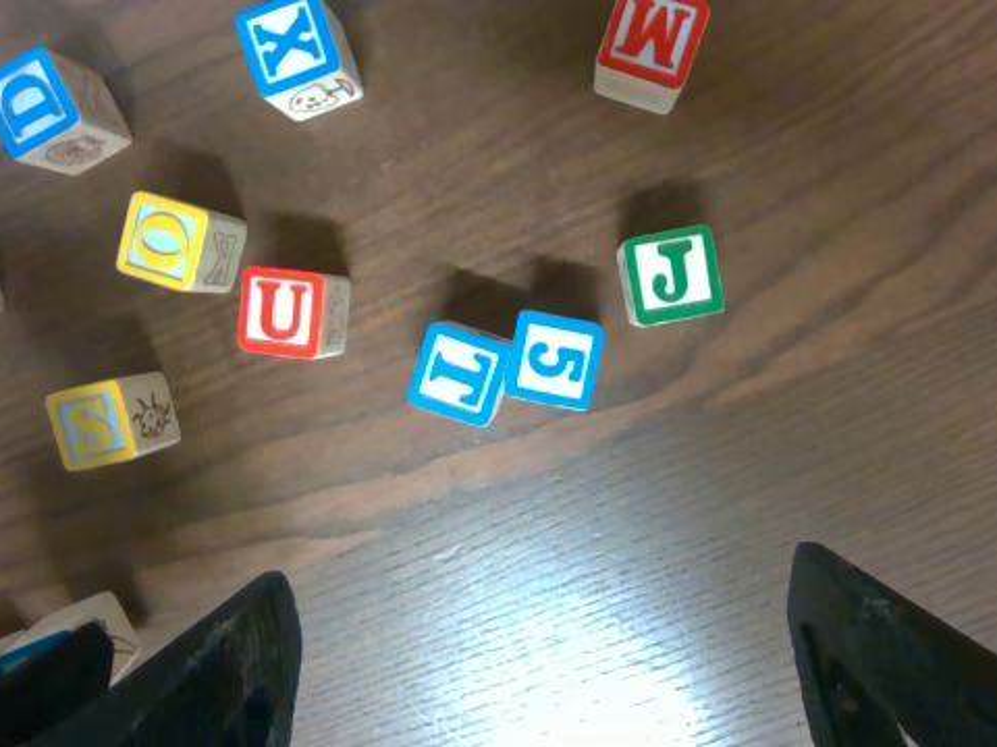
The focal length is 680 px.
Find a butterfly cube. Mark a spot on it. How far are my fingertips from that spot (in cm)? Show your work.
Where the fingertips would meet: pixel (521, 617), depth ≈ 9.5 cm
Butterfly cube: pixel (111, 416), depth ≈ 24.7 cm
Forward = object depth - fingertip depth = 24.7 - 9.5 = 15.2 cm
Right of the fingertips ≈ -15.2 cm
Down from the fingertips ≈ -1.8 cm
Total distance = sqrt(forward^2 + right^2 + down^2) = sqrt(15.2^2 + (-15.2)^2 + (-1.8)^2) = 21.6 cm
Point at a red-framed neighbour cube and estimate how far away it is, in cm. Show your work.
Position in the image: (291, 301)
Edges: (241, 309), (347, 319)
Span in pixels = sqrt((347 - 241)^2 + (319 - 309)^2) = 106 px
True span ≈ 3.7 cm
Depth = focal length * true span / span in pixels = 680 * 3.7 / 106 = 23.7 cm
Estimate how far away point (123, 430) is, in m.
0.247
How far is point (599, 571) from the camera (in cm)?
27.1
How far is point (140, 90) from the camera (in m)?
0.266
